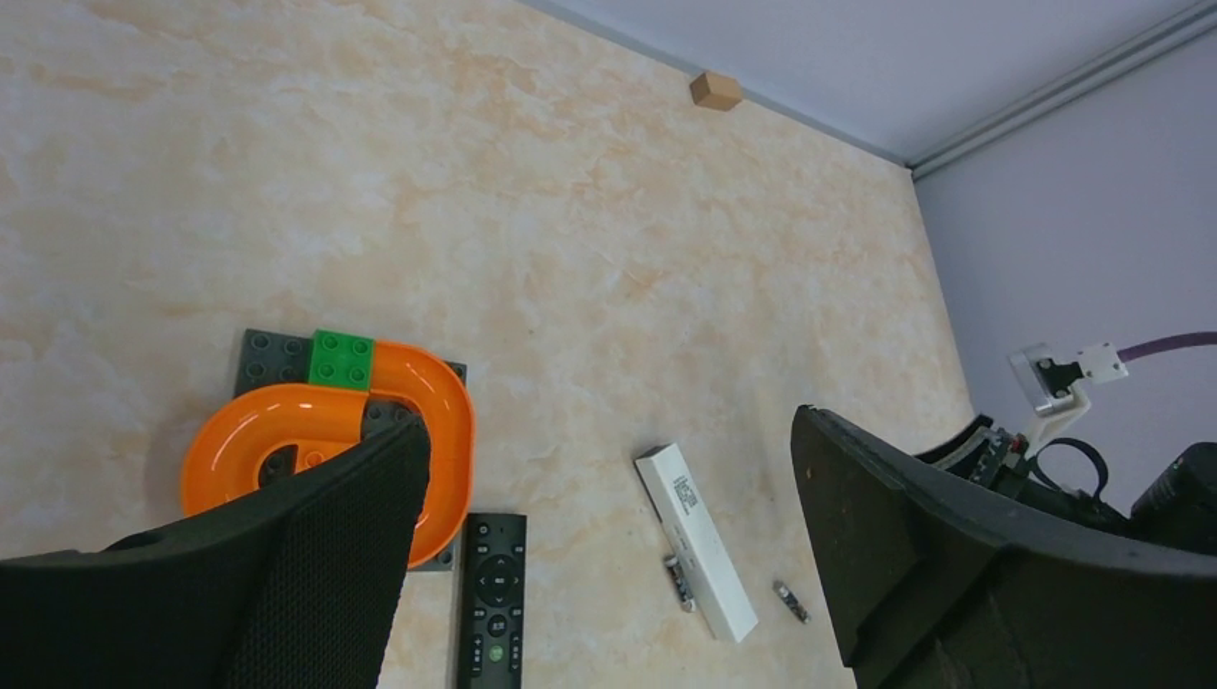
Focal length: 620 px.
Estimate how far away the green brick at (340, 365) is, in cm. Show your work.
True span ≈ 3.0 cm
Endpoints: (338, 387), (344, 333)
Span in the image = √((344 − 338)² + (387 − 333)²) = 54 px
Depth = focal length × true span ÷ span in the image = 620 × 3.0 ÷ 54 = 34.4 cm
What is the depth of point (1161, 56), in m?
0.73
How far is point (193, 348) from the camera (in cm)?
32.6
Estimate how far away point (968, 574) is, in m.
0.08
